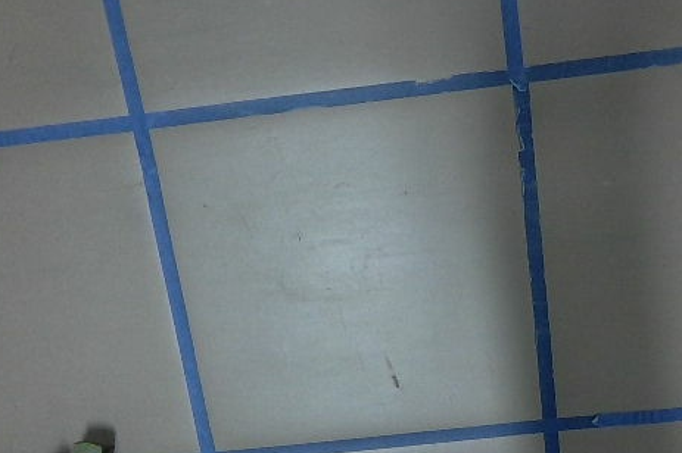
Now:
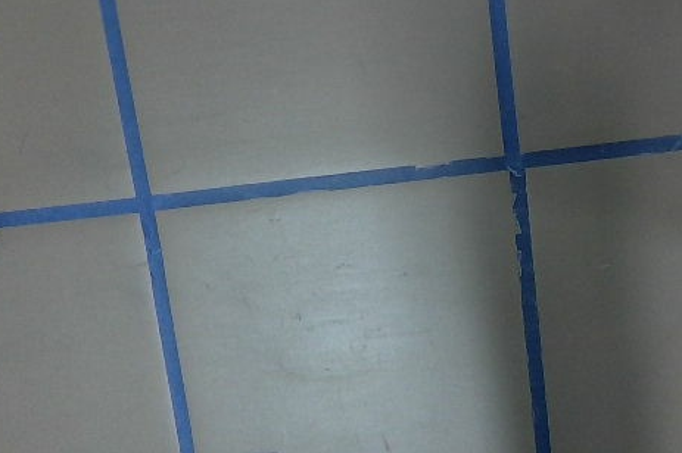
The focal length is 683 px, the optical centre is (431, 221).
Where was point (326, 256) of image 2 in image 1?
[325, 175]
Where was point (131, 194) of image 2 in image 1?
[124, 112]
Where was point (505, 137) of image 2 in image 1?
[509, 50]
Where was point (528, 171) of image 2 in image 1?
[531, 85]
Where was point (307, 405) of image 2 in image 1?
[309, 325]
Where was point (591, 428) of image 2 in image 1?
[593, 347]
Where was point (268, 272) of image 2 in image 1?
[267, 192]
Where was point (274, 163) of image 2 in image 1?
[270, 79]
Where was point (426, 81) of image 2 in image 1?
out of view
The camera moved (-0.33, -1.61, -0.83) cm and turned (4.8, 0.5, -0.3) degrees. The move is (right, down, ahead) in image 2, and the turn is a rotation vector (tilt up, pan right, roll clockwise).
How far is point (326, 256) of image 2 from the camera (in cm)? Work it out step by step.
Match in image 1: (325, 175)
Lens distortion: small
Without the rotation = (325, 175) rotated by (-4.8, -0.5, 0.3) degrees = (319, 232)
Shift in y = 232 − 256 = -24 px
Pixels from centre = 232 − 221 = 11 px
Depth = (focal length × move down − pixels from centre × move ahead) ÷ shift = (683 × (-1.61) − 11 × (-0.83)) ÷ (-24) = (-1099.63 − (-9.13)) ÷ (-24) = -1090.5 ÷ (-24) = 45.4 cm
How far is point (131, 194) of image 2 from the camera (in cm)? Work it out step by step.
Match in image 1: (124, 112)
Lens distortion: small
Without the rotation = (124, 112) rotated by (-4.8, -0.5, 0.3) degrees = (120, 168)
Shift in y = 168 − 194 = -26 px
Pixels from centre = 168 − 221 = -53 px
Depth = (focal length × move down − pixels from centre × move ahead) ÷ shift = (683 × (-1.61) − (-53) × (-0.83)) ÷ (-26) = (-1099.63 − 43.99) ÷ (-26) = -1143.62 ÷ (-26) = 44.0 cm
